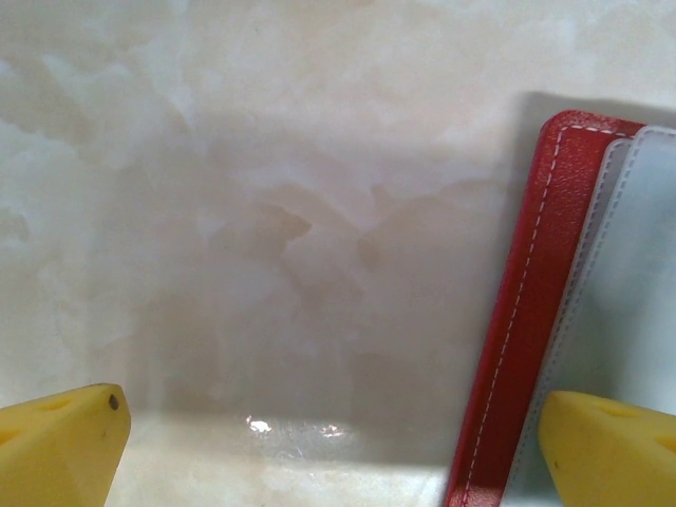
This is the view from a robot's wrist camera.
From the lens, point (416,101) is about 93 mm away.
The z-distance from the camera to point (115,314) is 102 mm.
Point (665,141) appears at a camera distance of 78 mm.
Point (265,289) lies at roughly 100 mm from the camera.
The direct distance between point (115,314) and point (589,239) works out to 110 mm.
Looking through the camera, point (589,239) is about 86 mm away.
